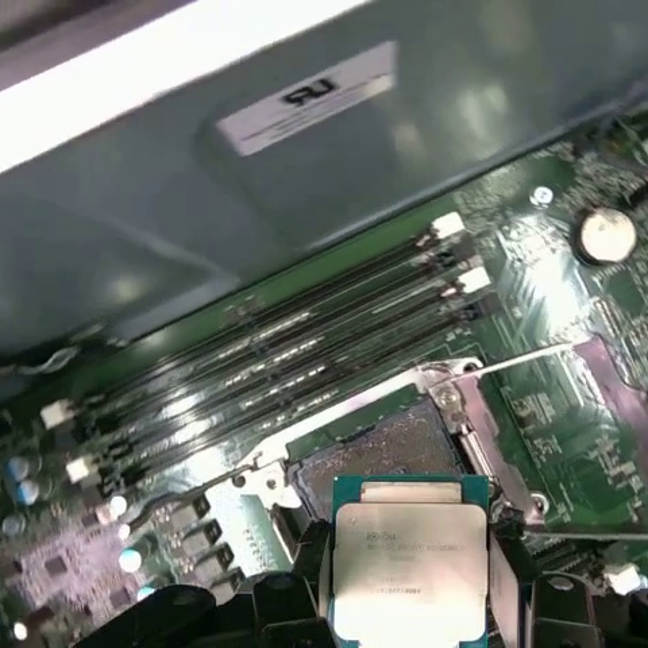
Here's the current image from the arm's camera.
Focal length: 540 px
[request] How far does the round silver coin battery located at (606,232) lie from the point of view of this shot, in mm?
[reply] It's roughly 194 mm from the lens.
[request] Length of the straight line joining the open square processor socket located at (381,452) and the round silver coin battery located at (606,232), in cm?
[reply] approx 11.5 cm
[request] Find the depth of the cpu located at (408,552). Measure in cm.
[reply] Looks like 15.1 cm.
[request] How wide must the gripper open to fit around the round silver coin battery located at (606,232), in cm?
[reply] It's about 2.3 cm across.
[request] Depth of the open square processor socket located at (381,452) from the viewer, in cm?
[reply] 19.4 cm or so.
